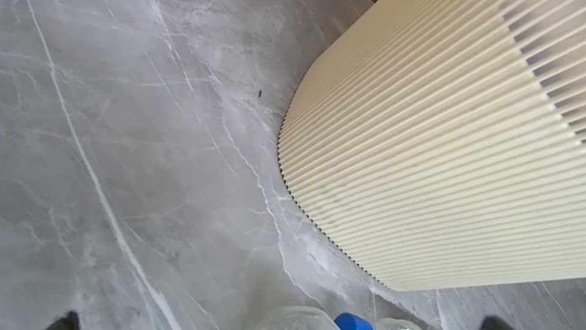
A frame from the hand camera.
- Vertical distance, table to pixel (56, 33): 0.0 in.
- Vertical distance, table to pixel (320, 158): 1.9 in.
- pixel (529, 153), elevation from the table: 7.0 in.
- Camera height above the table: 9.7 in.
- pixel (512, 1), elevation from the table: 8.0 in.
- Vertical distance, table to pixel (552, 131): 7.5 in.
